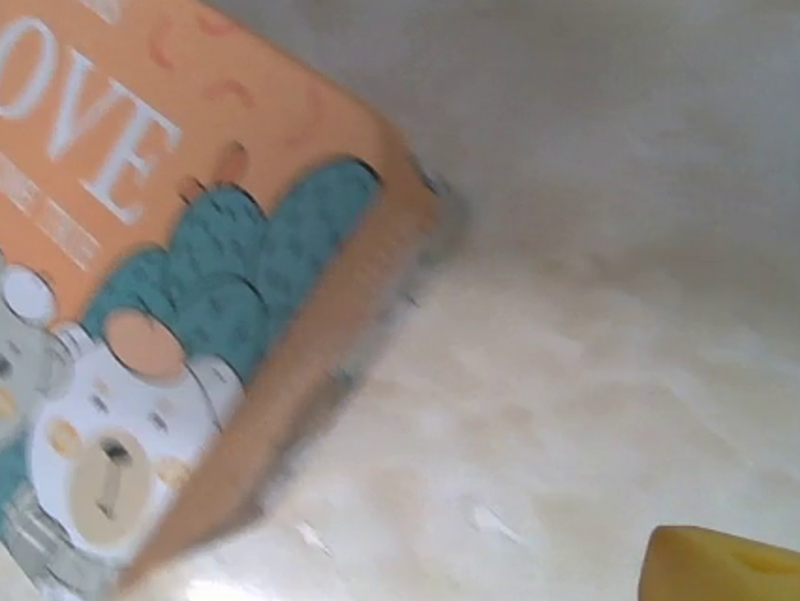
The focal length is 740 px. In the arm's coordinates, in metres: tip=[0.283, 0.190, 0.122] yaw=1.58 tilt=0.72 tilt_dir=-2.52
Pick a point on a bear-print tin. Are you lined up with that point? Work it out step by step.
Bear-print tin: at (107, 235)
Spot straight below the gripper: (505, 467)
Error right in the picture ≈ -0.070 m
Error up in the picture ≈ 0.055 m
Picture right, in the arm's axes = (cos(yaw), sin(yaw)) = (cos(1.58), sin(1.58)) = (-0.009, 1.000)
Picture up, in the arm's axes = (-sin(yaw), cos(yaw)) = (-1.000, -0.009)
Move = error right × picture right + error up × picture up = -0.070 × (-0.009, 1.000) + 0.055 × (-1.000, -0.009) = (-0.054, -0.070) m
Goal = tip + move = (0.283, 0.190) + (-0.054, -0.070) = (0.229, 0.120) m
Length of the move = √((-0.054)² + (-0.070)²) = 0.088 m
Lined up (within 0.02 m)? 0.088 ≥ 0.02, so no
